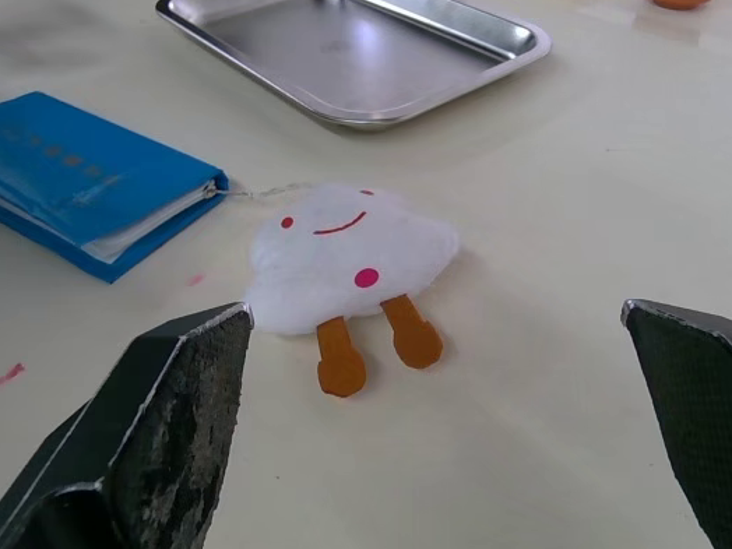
Question: Is the surface at 199,296 farther from the camera than the surface at 425,485, or is it the other way around? Reply in plain English.
Answer: I'd go with the surface at 199,296.

Question: Is the surface at 422,118 farther from the camera than the surface at 154,365, or is it the other way around? Reply in plain English.
Answer: I'd go with the surface at 422,118.

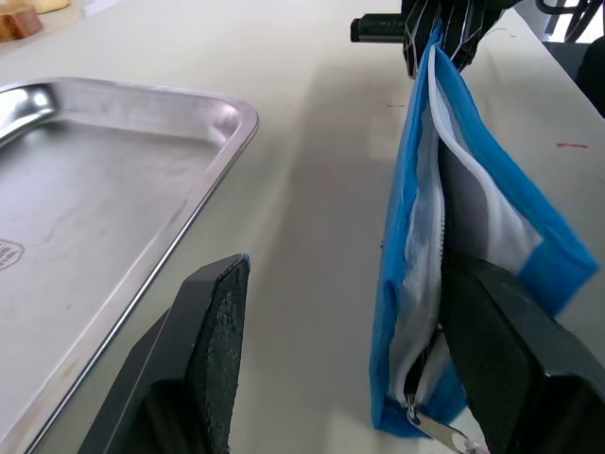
Question: Is the surface at 458,27 farther from the camera than the surface at 18,41, or is it the other way around? Reply in plain English.
Answer: I'd go with the surface at 18,41.

Question: Is the surface at 90,357 farther from the camera than the surface at 133,182, or is it the other way around? Reply in plain English.
Answer: I'd go with the surface at 133,182.

